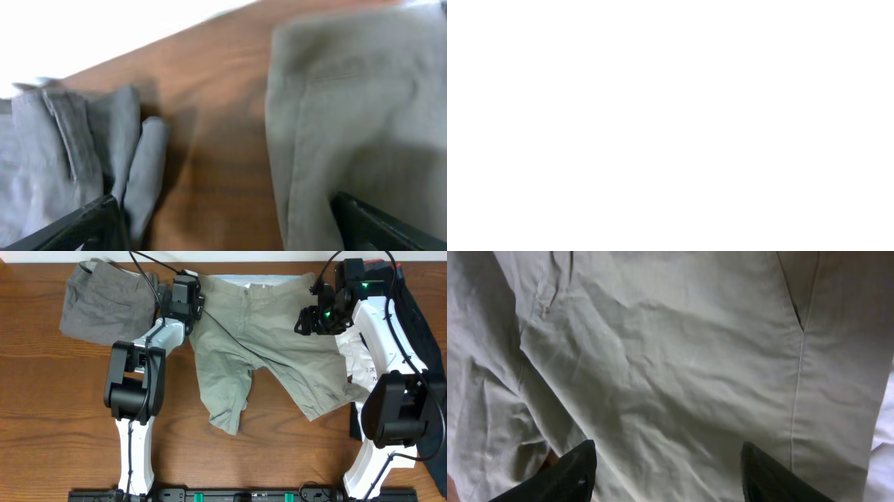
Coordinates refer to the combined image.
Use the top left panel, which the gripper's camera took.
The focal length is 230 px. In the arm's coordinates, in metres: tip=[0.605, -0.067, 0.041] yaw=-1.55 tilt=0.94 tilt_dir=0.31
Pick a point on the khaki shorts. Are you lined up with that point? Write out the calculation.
Khaki shorts: at (349, 118)
Spot straight below the gripper: (249, 212)
Error right in the image ≈ 0.059 m
Error up in the image ≈ 0.044 m
Image right, in the arm's axes = (cos(yaw), sin(yaw)) = (cos(-1.55), sin(-1.55)) = (0.021, -1.000)
Image up, in the arm's axes = (-sin(yaw), cos(yaw)) = (1.000, 0.021)
Move = error right × image right + error up × image up = 0.059 × (0.021, -1.000) + 0.044 × (1.000, 0.021) = (0.045, -0.058) m
New position = tip + move = (0.605, -0.067) + (0.045, -0.058) = (0.650, -0.125) m
Distance to move = √(0.045² + (-0.058)²) = 0.073 m
Lined up (within 0.02 m)? 0.073 ≥ 0.02, so no
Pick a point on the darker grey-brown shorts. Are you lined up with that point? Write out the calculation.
Darker grey-brown shorts: at (63, 153)
Spot straight below the gripper: (249, 212)
Error right in the image ≈ -0.079 m
Error up in the image ≈ 0.024 m
Image right, in the arm's axes = (cos(yaw), sin(yaw)) = (cos(-1.55), sin(-1.55)) = (0.021, -1.000)
Image up, in the arm's axes = (-sin(yaw), cos(yaw)) = (1.000, 0.021)
Move = error right × image right + error up × image up = -0.079 × (0.021, -1.000) + 0.024 × (1.000, 0.021) = (0.022, 0.080) m
New position = tip + move = (0.605, -0.067) + (0.022, 0.080) = (0.627, 0.013) m
Distance to move = √(0.022² + 0.080²) = 0.083 m
Lined up (within 0.02 m)? 0.083 ≥ 0.02, so no
